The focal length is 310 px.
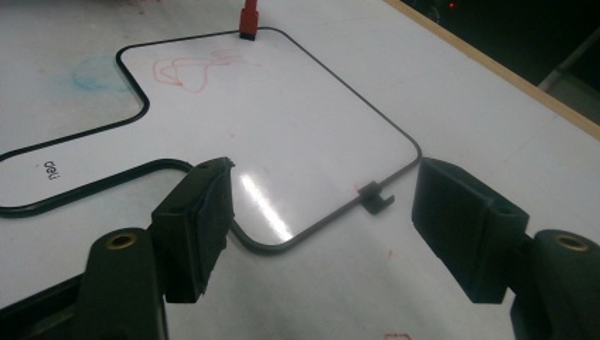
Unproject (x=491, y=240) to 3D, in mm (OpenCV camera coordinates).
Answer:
(45, 16, 71)

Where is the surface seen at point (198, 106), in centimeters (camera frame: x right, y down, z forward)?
(-7.0, -4.4, 21.3)

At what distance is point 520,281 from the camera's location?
66mm

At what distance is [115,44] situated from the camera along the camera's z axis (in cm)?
24.4

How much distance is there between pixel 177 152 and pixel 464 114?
264mm

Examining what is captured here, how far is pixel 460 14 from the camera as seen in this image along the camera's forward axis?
166.0cm

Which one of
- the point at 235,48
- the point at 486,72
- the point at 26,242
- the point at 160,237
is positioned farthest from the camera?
the point at 486,72

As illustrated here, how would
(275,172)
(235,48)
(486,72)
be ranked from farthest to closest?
1. (486,72)
2. (235,48)
3. (275,172)

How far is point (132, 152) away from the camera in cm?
17.6

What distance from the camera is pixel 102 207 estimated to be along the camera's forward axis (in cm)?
15.5

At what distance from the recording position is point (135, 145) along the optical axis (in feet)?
0.589

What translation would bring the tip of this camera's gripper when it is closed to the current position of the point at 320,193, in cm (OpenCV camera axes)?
(0.4, 0.8, 7.6)

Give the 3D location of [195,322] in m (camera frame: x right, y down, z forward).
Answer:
(-0.045, 0.066, 0.132)

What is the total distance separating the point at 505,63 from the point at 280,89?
1.683 metres

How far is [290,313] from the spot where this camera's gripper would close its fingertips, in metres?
0.069

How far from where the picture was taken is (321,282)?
15.6 cm

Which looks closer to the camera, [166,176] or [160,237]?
[160,237]

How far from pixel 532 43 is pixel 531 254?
1760 mm

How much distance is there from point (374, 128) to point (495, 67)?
0.315 m

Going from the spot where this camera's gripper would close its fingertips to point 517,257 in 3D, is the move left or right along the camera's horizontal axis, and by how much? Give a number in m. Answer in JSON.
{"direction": "right", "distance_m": 0.040}

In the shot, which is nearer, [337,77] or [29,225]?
[29,225]

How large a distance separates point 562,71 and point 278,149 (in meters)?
1.616

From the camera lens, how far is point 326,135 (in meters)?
0.224

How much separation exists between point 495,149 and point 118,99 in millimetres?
304

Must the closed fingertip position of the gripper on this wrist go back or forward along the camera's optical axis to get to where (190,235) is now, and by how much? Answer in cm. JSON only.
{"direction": "back", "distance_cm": 4.4}

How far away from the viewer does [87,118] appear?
19.0cm
